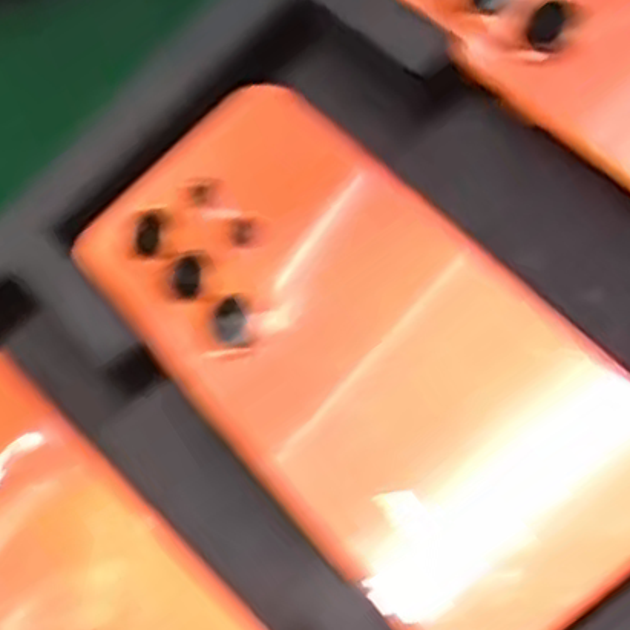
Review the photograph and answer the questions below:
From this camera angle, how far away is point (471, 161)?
0.276m

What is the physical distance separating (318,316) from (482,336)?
0.043 metres

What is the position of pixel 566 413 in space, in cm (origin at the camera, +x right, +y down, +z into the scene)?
(6.0, 2.5, 23.4)

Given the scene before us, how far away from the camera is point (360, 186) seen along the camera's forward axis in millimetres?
267

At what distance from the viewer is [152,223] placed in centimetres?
27.9

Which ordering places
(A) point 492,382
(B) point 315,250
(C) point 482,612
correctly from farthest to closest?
(B) point 315,250 → (A) point 492,382 → (C) point 482,612

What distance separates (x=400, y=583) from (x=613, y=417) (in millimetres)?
63

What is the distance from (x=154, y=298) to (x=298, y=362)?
0.155 ft

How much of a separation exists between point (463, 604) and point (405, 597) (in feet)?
0.044

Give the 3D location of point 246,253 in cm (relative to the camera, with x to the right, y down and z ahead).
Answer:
(-2.0, -1.7, 27.0)

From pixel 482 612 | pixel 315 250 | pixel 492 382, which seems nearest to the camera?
pixel 482 612

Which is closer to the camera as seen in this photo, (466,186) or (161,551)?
(161,551)

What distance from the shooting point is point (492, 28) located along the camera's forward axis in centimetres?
27.9

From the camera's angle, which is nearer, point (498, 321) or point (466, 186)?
point (498, 321)

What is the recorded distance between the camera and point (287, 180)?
27.5 centimetres

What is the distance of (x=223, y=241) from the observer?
27.3 cm

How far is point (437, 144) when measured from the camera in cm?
28.2

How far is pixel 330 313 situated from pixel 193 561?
7.6 cm

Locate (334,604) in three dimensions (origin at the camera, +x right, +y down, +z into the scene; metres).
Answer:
(0.005, 0.070, 0.221)

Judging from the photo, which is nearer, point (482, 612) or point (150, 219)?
point (482, 612)

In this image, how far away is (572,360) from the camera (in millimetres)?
238

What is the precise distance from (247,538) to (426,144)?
125 millimetres

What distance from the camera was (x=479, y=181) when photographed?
0.275m
